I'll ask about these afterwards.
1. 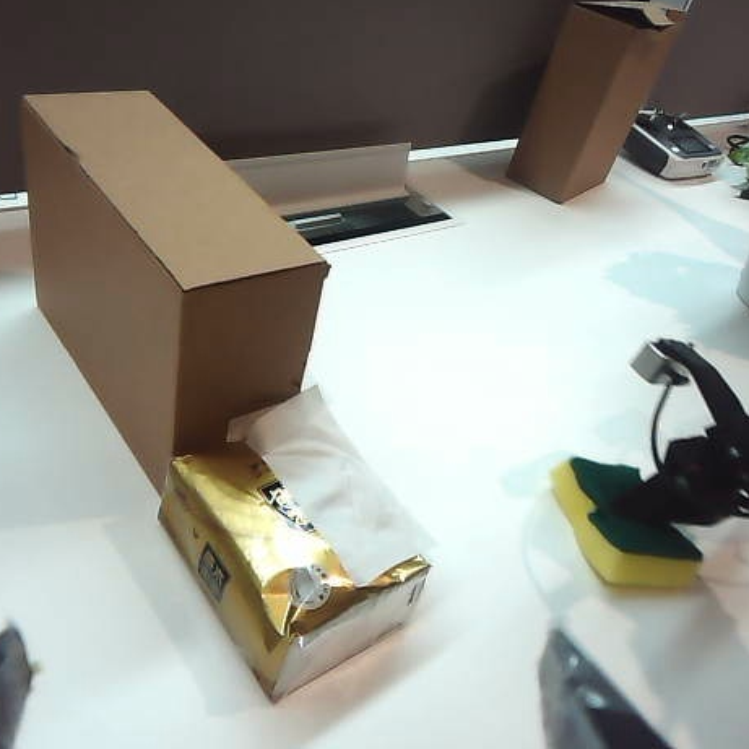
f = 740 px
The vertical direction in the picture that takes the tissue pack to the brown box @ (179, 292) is up.
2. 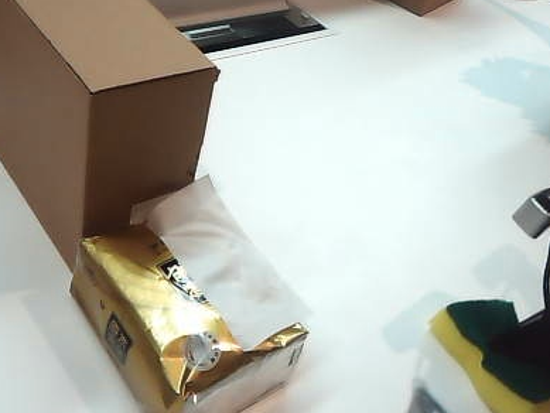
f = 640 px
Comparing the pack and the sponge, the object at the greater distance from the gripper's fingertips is the sponge.
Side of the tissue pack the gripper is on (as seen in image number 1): right
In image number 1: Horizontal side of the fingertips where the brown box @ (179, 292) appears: left
